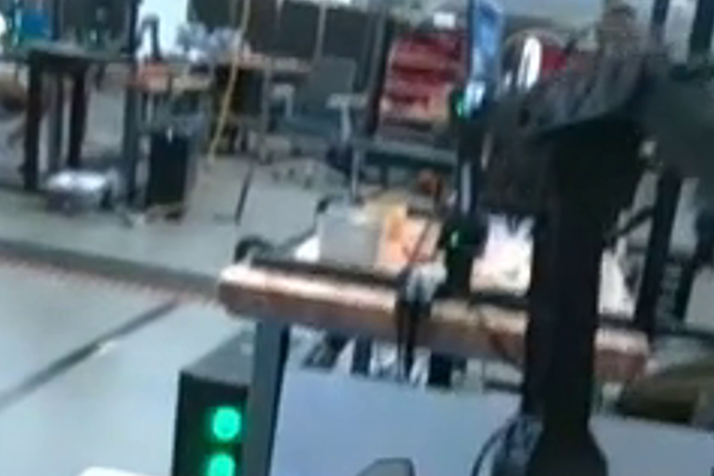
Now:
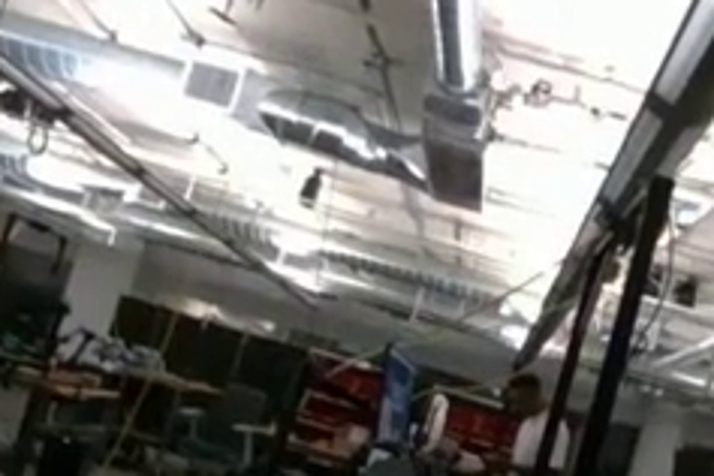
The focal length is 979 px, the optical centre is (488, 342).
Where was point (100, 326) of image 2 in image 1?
[177, 14]
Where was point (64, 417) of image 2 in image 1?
[163, 111]
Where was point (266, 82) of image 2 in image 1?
out of view
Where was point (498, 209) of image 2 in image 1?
out of view
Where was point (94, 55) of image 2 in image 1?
out of view
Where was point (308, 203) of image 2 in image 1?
out of view
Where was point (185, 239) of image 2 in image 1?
out of view
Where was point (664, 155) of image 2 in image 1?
out of view
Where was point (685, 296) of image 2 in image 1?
out of view
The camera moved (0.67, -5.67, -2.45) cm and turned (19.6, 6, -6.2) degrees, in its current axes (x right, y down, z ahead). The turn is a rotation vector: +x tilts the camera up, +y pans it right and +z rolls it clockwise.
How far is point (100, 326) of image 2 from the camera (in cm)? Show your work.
Match in image 1: (177, 14)
Lens distortion: small
Without the rotation = (177, 14) rotated by (-19.6, -6, 6.2) degrees = (101, 319)
Disparity in y = 319 - 326 = -7 px, too small to triangulate
Estimated depth ≈ 600.5 cm
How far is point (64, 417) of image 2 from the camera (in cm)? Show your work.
Match in image 1: (163, 111)
Lens distortion: small
Without the rotation = (163, 111) rotated by (-19.6, -6, 6.2) degrees = (64, 408)
Disparity in y = 408 - 417 = -9 px, too small to triangulate
Estimated depth ≈ 583.5 cm
